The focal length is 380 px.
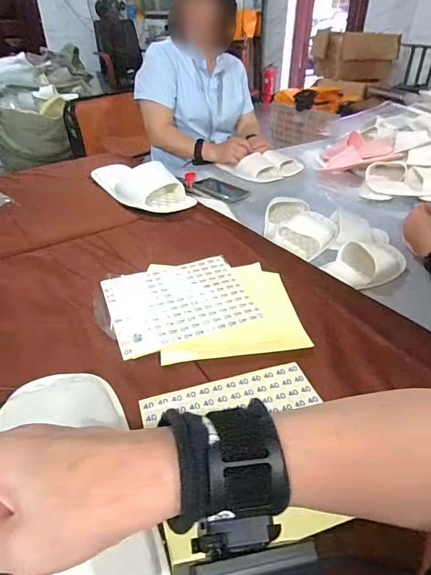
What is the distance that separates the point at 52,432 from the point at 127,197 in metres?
0.603

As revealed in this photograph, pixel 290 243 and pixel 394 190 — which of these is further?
pixel 394 190

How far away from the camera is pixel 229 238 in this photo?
24.77 inches

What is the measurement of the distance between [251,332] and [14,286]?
32.1cm

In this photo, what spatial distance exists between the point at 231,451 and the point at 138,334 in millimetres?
277

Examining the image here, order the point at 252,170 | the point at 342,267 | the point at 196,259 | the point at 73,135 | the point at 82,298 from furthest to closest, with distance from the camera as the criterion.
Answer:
the point at 73,135 > the point at 252,170 > the point at 342,267 > the point at 196,259 > the point at 82,298

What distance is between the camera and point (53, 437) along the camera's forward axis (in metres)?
0.189

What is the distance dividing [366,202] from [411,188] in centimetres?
12.7

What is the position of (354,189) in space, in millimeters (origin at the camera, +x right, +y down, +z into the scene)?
(371, -261, 1030)

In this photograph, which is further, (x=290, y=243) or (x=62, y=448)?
(x=290, y=243)

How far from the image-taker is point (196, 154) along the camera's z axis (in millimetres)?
1219

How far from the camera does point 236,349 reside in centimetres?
43.2

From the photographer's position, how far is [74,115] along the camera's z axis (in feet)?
4.977

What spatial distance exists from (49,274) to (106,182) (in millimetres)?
309

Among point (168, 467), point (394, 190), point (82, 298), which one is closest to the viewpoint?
point (168, 467)

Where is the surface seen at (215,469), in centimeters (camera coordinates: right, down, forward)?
(0.0, 8.3, 17.6)

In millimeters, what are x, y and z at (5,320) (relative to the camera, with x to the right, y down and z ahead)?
(-251, 40, 460)

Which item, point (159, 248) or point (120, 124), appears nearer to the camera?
point (159, 248)

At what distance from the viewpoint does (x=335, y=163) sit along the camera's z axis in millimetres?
1127

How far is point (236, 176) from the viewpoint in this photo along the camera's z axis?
3.704ft

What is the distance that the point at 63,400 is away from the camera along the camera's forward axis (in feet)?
1.146

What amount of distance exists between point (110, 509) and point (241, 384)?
0.761 feet

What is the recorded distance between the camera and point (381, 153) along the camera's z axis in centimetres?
112.4
